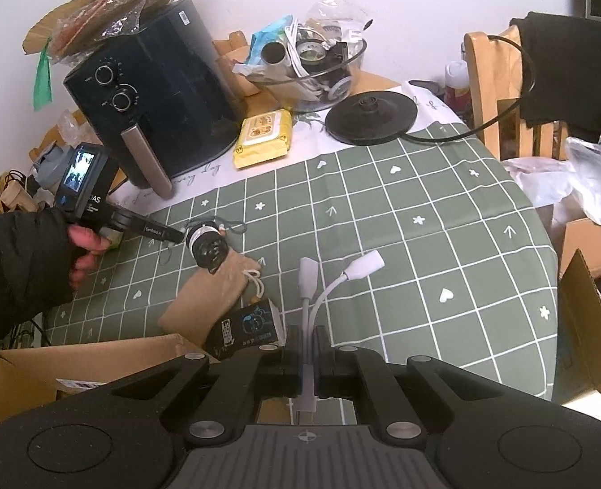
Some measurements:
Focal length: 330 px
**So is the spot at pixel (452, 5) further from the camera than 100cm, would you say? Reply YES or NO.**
NO

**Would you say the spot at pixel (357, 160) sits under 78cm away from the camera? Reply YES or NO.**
YES

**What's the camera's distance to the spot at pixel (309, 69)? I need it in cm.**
It's roughly 48.3cm from the lens.

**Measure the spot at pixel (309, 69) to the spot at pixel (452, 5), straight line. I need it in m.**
Just about 0.504m.

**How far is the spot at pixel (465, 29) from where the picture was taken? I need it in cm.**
Roughly 66.8cm from the viewpoint.

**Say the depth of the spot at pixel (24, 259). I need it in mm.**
259mm.

